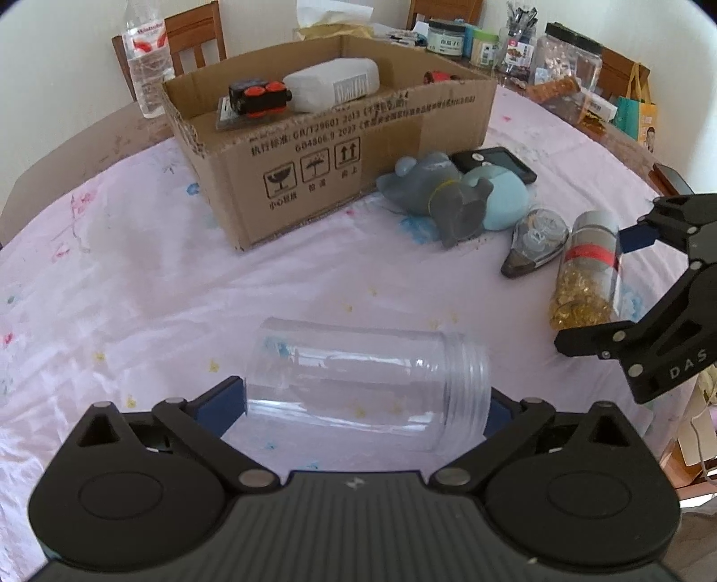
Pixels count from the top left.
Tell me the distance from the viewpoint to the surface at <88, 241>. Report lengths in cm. 21.9 cm
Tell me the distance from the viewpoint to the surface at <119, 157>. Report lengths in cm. 30.8 cm
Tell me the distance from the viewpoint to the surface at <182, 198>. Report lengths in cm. 24.5 cm
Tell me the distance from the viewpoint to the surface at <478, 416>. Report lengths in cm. 11.3 cm
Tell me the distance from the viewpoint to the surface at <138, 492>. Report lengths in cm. 4.6 cm
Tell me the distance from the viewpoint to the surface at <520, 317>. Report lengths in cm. 18.2 cm
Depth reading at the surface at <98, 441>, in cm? 6.6 cm
